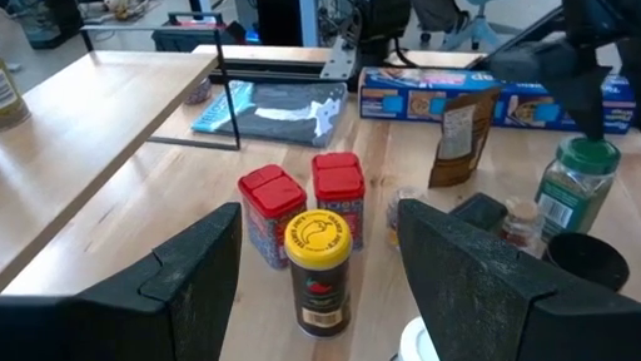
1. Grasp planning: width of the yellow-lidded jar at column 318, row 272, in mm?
Best guess: 41 millimeters.
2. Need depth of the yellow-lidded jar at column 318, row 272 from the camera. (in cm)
Depth: 29.2 centimeters.
